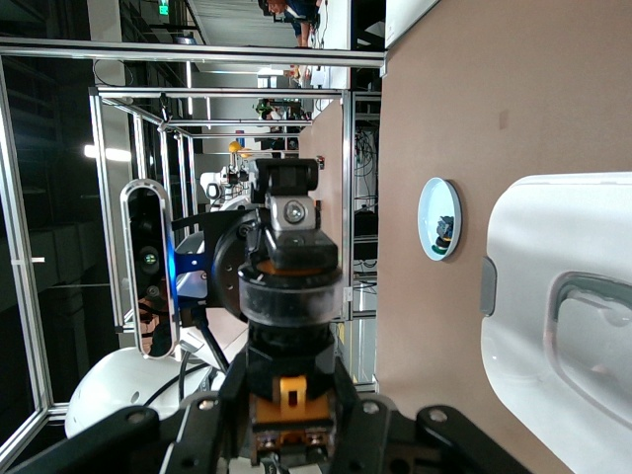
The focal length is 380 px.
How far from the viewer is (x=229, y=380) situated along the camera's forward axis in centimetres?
13.5

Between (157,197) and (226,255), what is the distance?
5.6 cm

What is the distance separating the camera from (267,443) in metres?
0.126

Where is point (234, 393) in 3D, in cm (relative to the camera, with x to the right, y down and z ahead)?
(-2.8, 5.1, 12.6)

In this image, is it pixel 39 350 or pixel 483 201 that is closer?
pixel 483 201

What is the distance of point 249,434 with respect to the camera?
0.426 ft

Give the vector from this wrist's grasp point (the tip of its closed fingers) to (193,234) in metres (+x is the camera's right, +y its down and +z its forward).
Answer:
(-0.078, -0.063, 0.107)

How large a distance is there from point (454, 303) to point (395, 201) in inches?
16.84

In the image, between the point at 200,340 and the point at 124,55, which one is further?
the point at 124,55

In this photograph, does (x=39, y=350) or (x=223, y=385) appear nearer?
(x=223, y=385)

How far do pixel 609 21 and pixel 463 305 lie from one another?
0.514m

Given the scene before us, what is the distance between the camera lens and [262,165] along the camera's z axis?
0.463ft

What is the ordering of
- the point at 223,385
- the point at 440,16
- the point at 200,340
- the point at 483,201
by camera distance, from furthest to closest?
1. the point at 440,16
2. the point at 483,201
3. the point at 200,340
4. the point at 223,385

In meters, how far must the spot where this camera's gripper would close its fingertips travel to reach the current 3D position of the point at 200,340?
0.155

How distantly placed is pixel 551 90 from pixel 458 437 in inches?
22.06

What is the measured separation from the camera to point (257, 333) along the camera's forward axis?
0.127 m

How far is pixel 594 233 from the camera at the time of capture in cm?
27.6

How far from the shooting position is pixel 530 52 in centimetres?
55.3

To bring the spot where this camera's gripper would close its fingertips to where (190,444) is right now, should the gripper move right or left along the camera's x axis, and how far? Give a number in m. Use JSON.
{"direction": "left", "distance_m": 0.021}

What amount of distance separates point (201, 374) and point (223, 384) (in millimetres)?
426

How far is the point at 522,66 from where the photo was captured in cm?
57.1

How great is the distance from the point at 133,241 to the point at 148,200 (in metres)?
0.026

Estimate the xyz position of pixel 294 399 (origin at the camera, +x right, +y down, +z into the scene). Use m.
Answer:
(-0.008, 0.054, 0.127)

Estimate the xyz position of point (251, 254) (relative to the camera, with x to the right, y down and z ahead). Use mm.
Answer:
(-24, 6, 138)

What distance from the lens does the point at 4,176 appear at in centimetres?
112.2

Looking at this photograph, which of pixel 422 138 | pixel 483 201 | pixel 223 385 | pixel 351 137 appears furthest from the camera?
pixel 351 137

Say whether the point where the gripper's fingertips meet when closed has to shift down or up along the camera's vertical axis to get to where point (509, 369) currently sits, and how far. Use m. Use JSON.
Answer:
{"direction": "down", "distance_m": 0.070}
